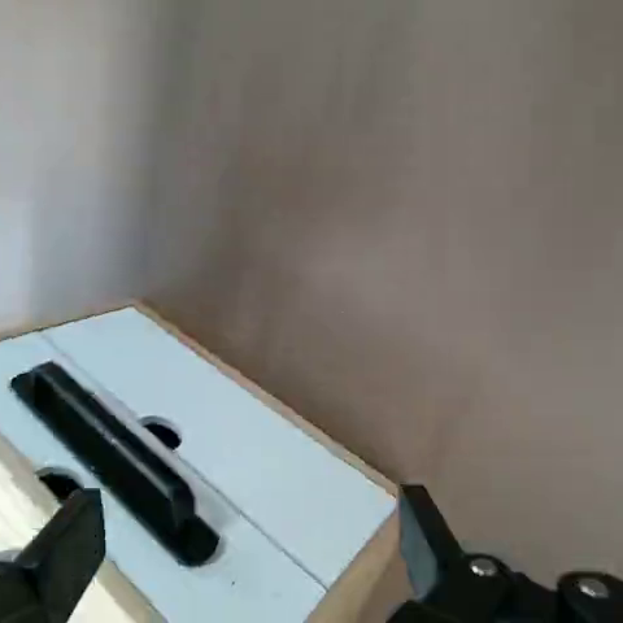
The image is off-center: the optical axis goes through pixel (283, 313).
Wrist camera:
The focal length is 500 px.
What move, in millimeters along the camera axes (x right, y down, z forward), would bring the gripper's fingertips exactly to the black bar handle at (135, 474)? (-83, 45, 156)
